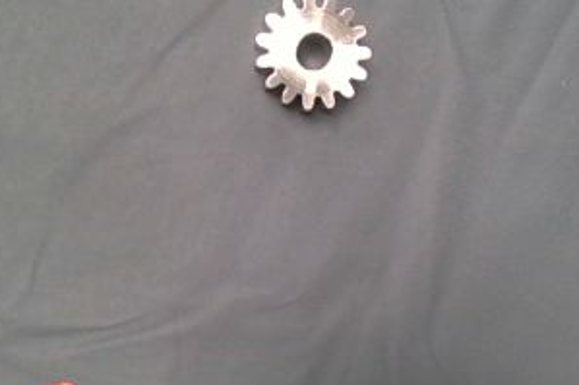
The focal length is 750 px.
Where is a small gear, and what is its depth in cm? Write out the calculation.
Location: (310, 47)
Opposite edges: (284, 1), (336, 94)
Size in the image = sqrt((336 - 284)^2 + (94 - 1)^2) = 107 px
Physical size ≈ 4.6 cm
Distance = focal length * physical size / size in the image = 750 * 4.6 / 107 = 32.2 cm
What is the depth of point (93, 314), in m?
0.354
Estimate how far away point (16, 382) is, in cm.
35.4
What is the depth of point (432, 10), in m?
0.355
